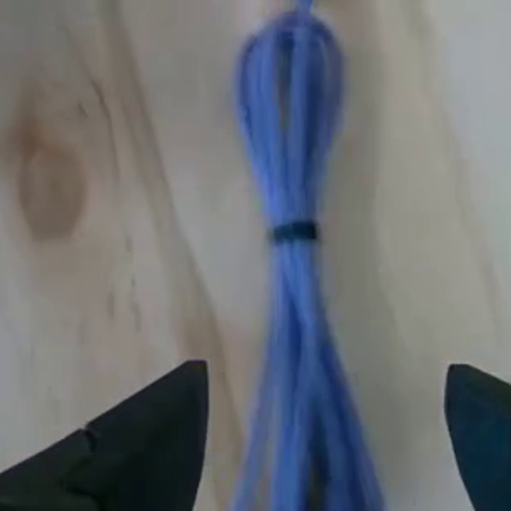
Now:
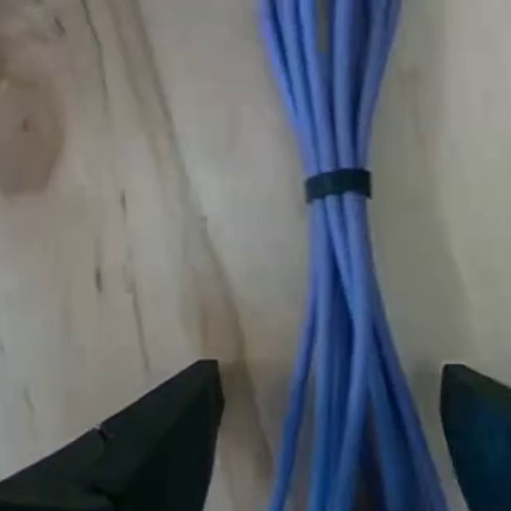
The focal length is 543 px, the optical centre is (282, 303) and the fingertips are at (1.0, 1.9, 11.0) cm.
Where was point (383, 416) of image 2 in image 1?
[328, 411]
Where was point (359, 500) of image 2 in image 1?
[309, 473]
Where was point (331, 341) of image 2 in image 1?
[287, 351]
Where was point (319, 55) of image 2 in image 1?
[277, 139]
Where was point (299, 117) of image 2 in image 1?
[264, 182]
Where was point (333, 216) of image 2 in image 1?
[287, 256]
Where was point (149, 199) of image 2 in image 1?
[149, 242]
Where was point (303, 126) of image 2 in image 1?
[267, 188]
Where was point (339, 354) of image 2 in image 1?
[291, 358]
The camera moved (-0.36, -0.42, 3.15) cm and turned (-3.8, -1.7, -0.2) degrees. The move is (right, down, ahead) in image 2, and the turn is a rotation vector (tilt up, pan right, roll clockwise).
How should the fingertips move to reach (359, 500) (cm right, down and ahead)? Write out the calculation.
Match in image 1: (309, 473)
Lens distortion: small
Corrected for the turn = (309, 473) rotated by (3.8, 1.7, 0.2) degrees = (324, 435)
Disparity in y = 435 - 500 = -65 px
Pixels from centre = 435 - 303 = 132 px
Depth = (focal length * move down - pixels from centre * move ahead) / disparity = (543 * (-0.42) - 132 * 3.15) / (-65) = (-228.06 - 415.8) / (-65) = -643.86 / (-65) = 9.9 cm
Right of the camera = (x - centre x) * depth / focal length = (359 - 282) * 9.9 / 543 = 1.4 cm
Down from the camera = (y - centre y) * depth / focal length = (500 - 303) * 9.9 / 543 = 3.6 cm
Offset = (right, down, depth) - fingertips = (1.4, 3.6, 9.9) - (1.0, 1.9, 11.0) = (0.4, 1.7, -1.1) cm
Is that point where the fingertips would close? maybe
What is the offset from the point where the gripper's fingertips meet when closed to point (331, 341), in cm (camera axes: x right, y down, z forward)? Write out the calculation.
Match in image 1: (287, 351)
Lens distortion: small
Corrected for the turn = (287, 351) rotated by (3.8, 1.7, 0.2) degrees = (303, 315)
Disparity in x = 303 - 331 = -28 px
Pixels from centre = 303 - 282 = 21 px
Depth = (focal length * move right - pixels from centre * move ahead) / disparity = (543 * (-0.36) - 21 * 3.15) / (-28) = (-195.48 - 66.15) / (-28) = -261.63 / (-28) = 9.3 cm
Right of the camera = (x - centre x) * depth / focal length = (331 - 282) * 9.3 / 543 = 0.8 cm
Down from the camera = (y - centre y) * depth / focal length = (341 - 303) * 9.3 / 543 = 0.7 cm
Offset = (right, down, depth) - fingertips = (0.8, 0.7, 9.3) - (1.0, 1.9, 11.0) = (-0.2, -1.2, -1.7) cm
Is that point where the fingertips would close? maybe
